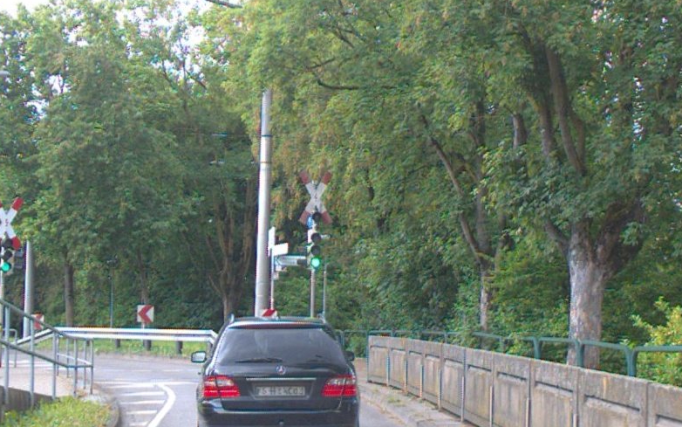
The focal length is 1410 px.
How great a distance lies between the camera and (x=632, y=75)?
70.0ft

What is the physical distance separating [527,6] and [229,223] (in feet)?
138

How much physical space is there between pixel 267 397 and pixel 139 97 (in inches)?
1377

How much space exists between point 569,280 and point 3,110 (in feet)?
90.2

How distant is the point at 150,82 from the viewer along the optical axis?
52078 mm

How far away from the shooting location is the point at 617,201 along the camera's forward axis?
24143 millimetres

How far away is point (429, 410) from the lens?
64.5 feet

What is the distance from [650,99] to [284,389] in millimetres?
9346

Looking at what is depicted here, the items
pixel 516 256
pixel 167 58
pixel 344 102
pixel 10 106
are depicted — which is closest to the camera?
pixel 516 256

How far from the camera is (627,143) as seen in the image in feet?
68.2

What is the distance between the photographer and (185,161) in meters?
57.3

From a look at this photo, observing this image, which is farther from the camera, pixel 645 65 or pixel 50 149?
pixel 50 149

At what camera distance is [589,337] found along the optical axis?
23.6 meters

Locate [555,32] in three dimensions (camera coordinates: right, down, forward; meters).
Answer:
(3.16, -2.53, 20.98)

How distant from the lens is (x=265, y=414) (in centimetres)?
1398

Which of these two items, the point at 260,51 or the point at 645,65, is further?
the point at 260,51

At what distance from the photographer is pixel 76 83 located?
47284mm

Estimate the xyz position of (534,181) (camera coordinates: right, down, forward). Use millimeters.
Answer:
(3229, -508, 23698)

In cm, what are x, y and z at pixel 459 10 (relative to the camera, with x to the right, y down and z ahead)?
(166, -270, 2008)

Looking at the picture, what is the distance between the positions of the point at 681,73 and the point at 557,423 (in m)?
9.73

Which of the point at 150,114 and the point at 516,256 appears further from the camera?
the point at 150,114

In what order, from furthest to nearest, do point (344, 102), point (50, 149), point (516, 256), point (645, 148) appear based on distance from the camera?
point (50, 149), point (344, 102), point (516, 256), point (645, 148)

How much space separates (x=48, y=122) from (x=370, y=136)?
49.3 ft
